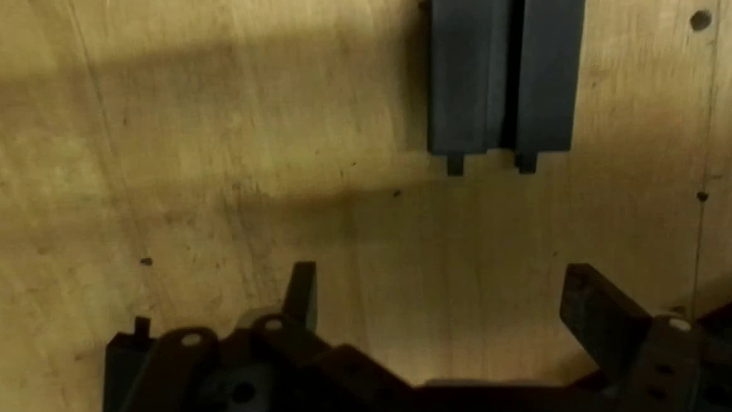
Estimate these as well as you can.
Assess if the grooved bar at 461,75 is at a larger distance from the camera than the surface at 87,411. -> No.
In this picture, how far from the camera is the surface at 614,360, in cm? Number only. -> 13.2
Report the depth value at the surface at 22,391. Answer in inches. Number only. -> 10.8
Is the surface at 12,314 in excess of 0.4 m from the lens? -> No.
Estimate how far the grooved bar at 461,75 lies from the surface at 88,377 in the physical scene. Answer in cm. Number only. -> 27.3
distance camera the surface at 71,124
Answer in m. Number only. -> 0.231
